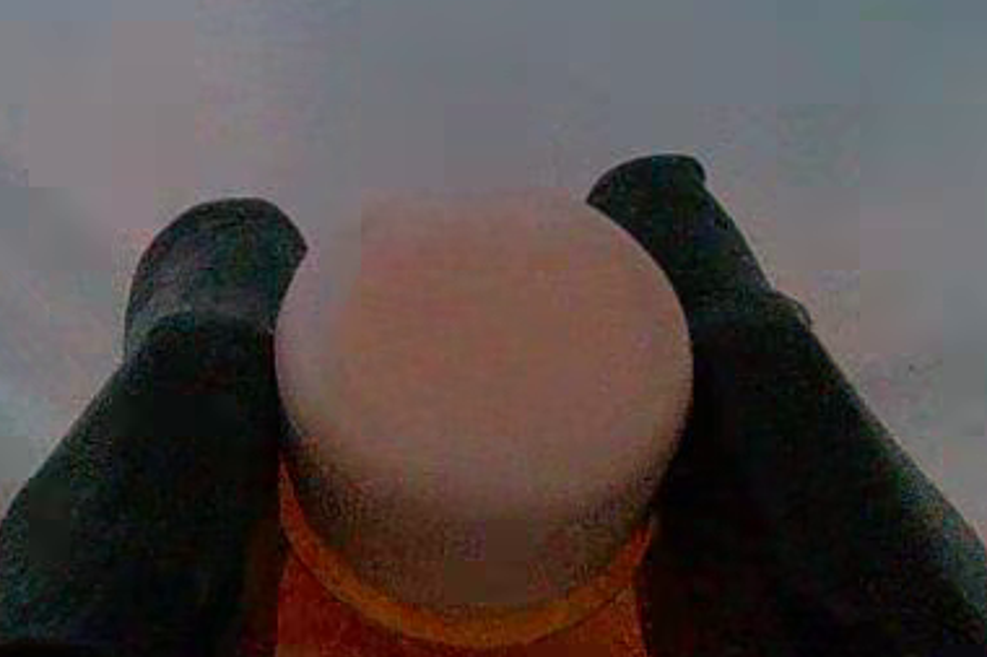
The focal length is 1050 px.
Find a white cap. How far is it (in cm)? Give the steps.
Location: (484, 351)
Edges: (479, 201), (489, 609)
Size in pixels = sqrt((489 - 479)^2 + (609 - 201)^2) = 408 px
True size ≈ 2.8 cm
Depth = focal length * true size / size in pixels = 1050 * 2.8 / 408 = 7.2 cm
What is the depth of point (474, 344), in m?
0.068
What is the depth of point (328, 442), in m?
0.066
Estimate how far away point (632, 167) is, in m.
0.101
